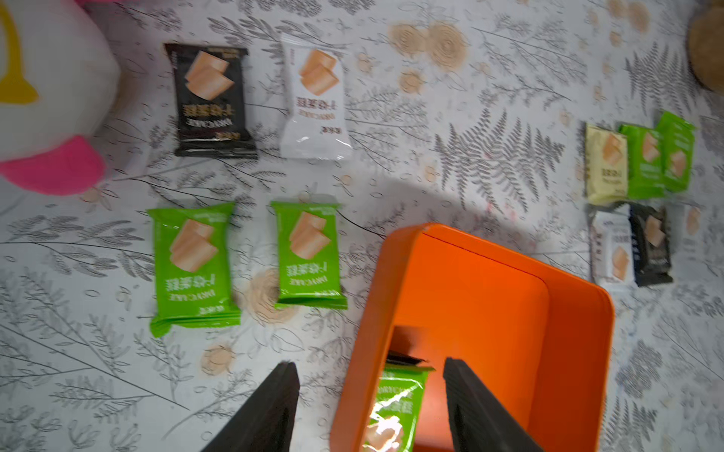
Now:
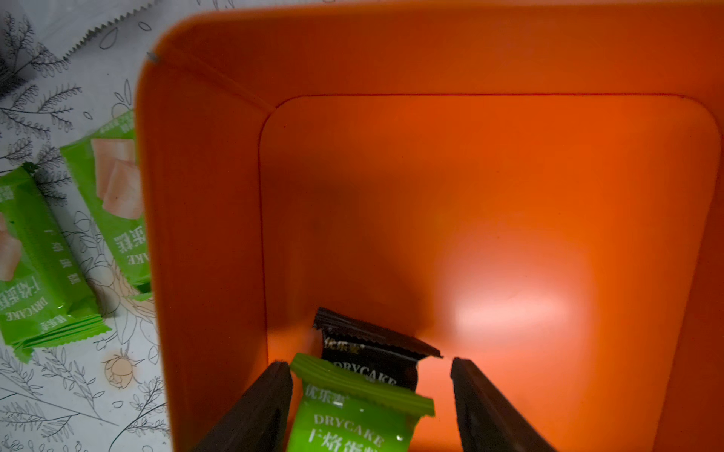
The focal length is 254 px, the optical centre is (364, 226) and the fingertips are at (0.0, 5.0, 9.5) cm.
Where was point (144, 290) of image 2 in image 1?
[281, 302]
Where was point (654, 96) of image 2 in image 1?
[531, 275]
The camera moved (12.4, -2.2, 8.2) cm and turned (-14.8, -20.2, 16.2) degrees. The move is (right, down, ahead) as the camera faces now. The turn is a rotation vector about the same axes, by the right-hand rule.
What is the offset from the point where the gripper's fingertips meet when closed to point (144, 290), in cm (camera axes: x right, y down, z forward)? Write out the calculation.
Same point in image 1: (281, 302)
Lens distortion: small
Corrected for the turn = (281, 302) rotated by (14.8, 20.2, -16.2) degrees = (388, 239)
Parallax in x = 388 - 144 = 244 px
Pixels from centre = 388 - 364 = 24 px
Depth = (focal length * move right - pixels from centre * move ahead) / parallax = (254 * 12.4 - 24 * 8.2) / 244 = (3149.6 - 196.8) / 244 = 2952.8 / 244 = 12.1 cm
Right of the camera ~ -10.5 cm
Down from the camera ~ 2.9 cm
Offset = (right, down, depth) - fingertips = (-10.5, 2.9, 12.1) - (0.0, 5.0, 9.5) = (-10.5, -2.1, 2.6) cm
Is that point where the fingertips would close? no
